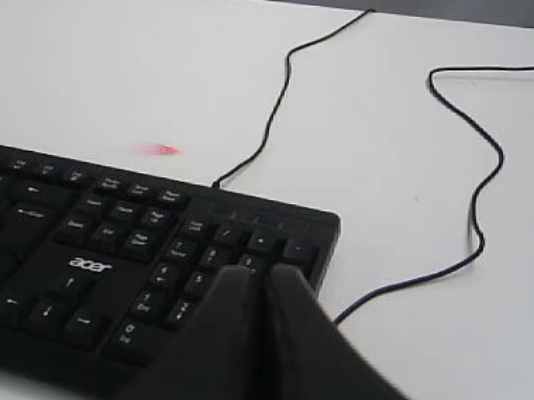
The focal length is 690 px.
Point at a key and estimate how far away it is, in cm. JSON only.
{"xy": [135, 342], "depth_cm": 30.3}
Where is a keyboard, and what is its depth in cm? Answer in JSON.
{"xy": [58, 271], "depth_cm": 33.9}
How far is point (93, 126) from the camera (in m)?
0.509
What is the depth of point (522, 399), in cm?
31.6
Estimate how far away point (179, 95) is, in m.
0.548
